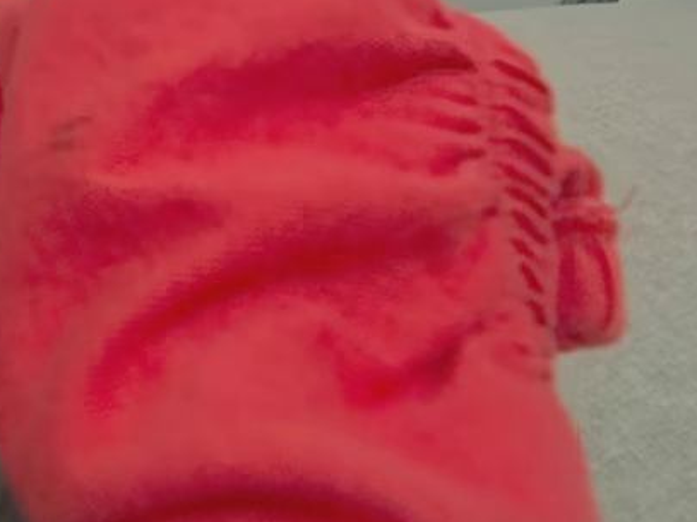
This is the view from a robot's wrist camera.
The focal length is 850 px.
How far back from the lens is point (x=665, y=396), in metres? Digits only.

0.263

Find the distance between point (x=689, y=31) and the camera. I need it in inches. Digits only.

22.3

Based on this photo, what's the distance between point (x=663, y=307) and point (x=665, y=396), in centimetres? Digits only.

4.2

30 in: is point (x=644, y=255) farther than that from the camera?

no

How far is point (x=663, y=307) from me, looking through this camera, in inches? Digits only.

11.7

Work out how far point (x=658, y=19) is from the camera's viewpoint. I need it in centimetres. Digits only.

57.7

